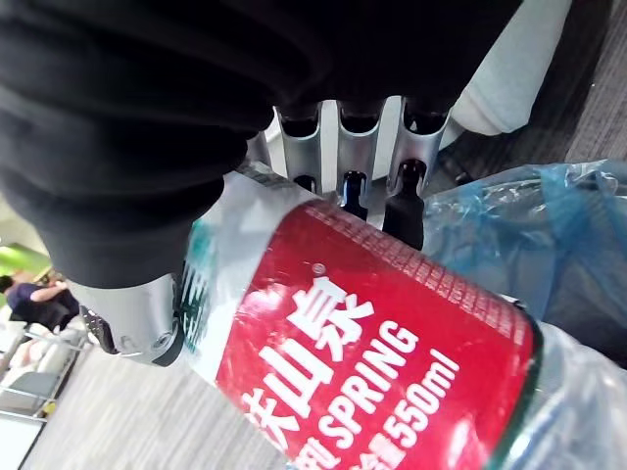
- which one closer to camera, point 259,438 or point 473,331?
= point 473,331
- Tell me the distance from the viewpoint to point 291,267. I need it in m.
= 0.078
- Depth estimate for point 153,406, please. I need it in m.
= 0.961
